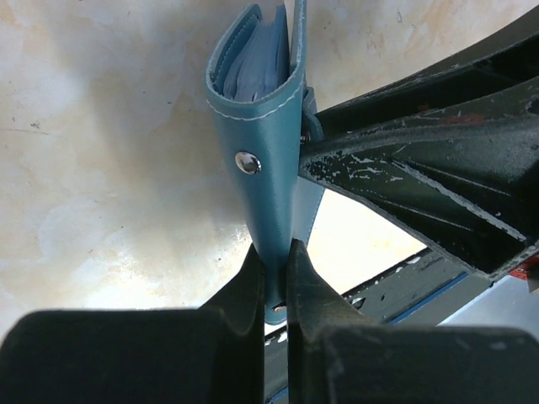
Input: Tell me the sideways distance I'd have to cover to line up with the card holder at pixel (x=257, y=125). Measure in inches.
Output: Should be 0.2 inches left.
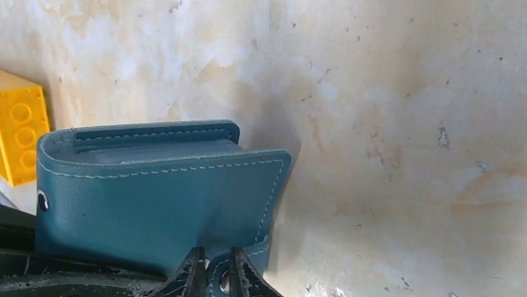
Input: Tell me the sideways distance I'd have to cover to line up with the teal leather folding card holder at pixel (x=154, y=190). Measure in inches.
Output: Should be 0.7 inches left.
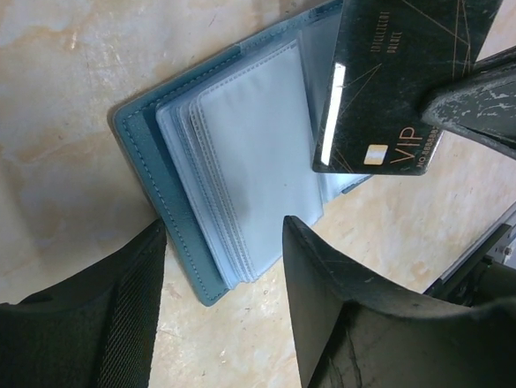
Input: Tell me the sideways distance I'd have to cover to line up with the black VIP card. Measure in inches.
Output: Should be 2.7 inches right.
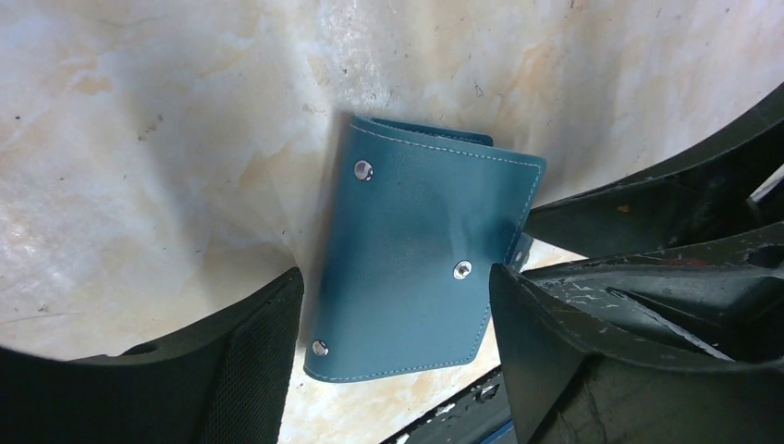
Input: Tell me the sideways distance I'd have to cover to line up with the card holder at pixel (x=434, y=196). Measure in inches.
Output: Should be 0.5 inches right.
